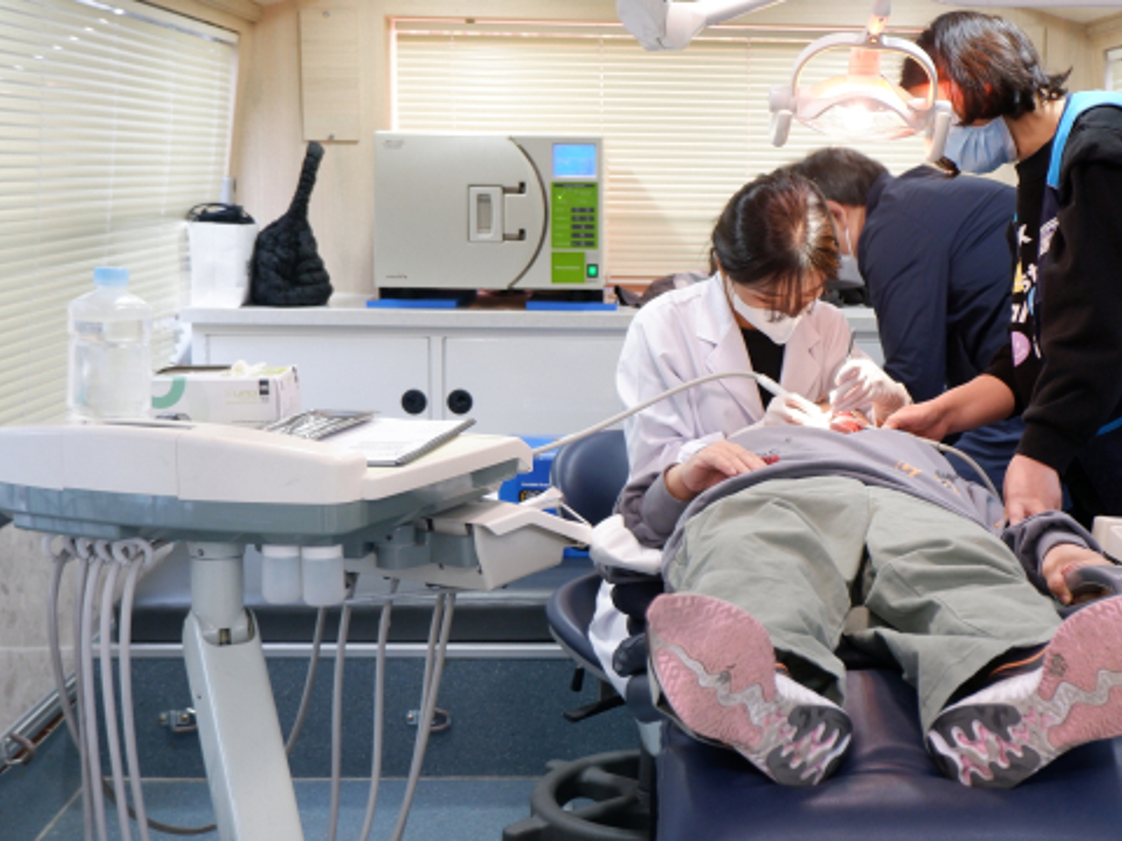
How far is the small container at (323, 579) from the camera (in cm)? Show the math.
Opposite edges: (323, 546), (323, 607)
Real size ≈ 6.4 cm
Size in the image = 607 - 546 = 61 px
Focal length ≈ 1220 px
Depth = focal length · real size / size in the image = 1220 · 6.4 / 61 = 128.0 cm
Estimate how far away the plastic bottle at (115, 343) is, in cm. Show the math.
Opposite edges: (111, 266), (110, 418)
Real size ≈ 23.7 cm
Size in the image = √((111 - 110)² + (418 - 266)²) = 152 px
Depth = focal length · real size / size in the image = 1220 · 23.7 / 152 = 190.2 cm
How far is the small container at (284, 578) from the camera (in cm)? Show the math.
Opposite edges: (281, 545), (281, 605)
Real size ≈ 6.3 cm
Size in the image = 605 - 545 = 60 px
Depth = focal length · real size / size in the image = 1220 · 6.3 / 60 = 128.1 cm
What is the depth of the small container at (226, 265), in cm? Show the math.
Opposite edges: (222, 222), (222, 308)
Real size ≈ 23.5 cm
Size in the image = 308 - 222 = 86 px
Depth = focal length · real size / size in the image = 1220 · 23.5 / 86 = 333.4 cm
